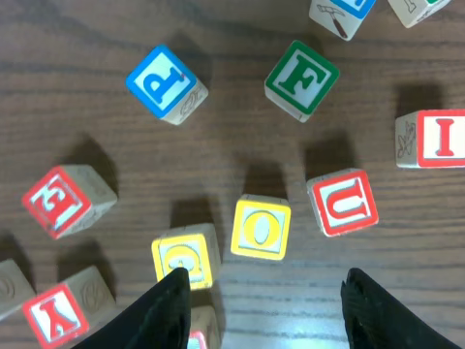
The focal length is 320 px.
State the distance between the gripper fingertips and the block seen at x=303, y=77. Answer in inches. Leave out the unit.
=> 4.4
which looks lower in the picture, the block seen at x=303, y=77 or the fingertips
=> the fingertips
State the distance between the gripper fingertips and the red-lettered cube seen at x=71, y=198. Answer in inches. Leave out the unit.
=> 5.2
